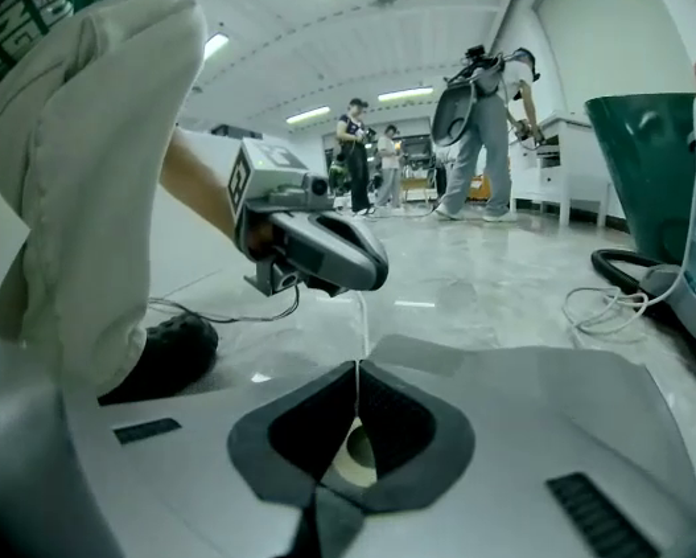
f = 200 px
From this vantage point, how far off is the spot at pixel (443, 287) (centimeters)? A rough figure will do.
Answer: It's roughly 40 centimeters from the lens.
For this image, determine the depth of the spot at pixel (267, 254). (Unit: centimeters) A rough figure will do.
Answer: I'd say 19 centimeters.
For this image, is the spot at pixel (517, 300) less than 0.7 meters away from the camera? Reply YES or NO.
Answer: YES
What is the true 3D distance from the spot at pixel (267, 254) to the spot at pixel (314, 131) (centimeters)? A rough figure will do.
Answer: They're about 605 centimeters apart.
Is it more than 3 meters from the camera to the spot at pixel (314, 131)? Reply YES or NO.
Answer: YES
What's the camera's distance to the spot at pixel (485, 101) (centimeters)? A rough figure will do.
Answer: 78 centimeters from the camera.
